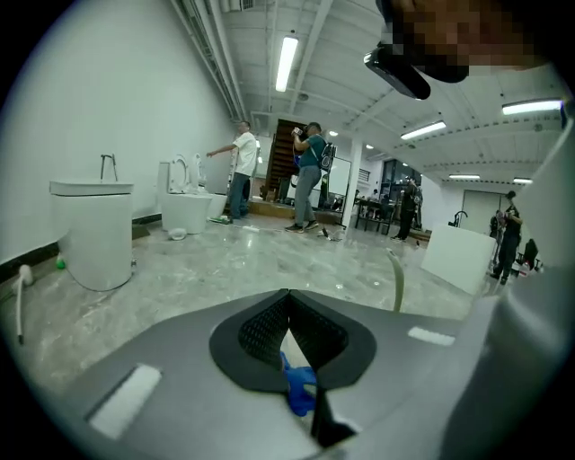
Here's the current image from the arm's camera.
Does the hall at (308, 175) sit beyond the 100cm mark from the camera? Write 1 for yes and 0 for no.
1
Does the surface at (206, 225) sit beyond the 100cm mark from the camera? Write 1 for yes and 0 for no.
1
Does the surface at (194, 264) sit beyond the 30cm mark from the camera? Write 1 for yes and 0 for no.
1
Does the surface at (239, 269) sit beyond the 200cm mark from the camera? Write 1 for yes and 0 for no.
0
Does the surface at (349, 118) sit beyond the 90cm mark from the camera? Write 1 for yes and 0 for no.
1
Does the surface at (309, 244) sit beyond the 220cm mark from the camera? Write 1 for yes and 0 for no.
0
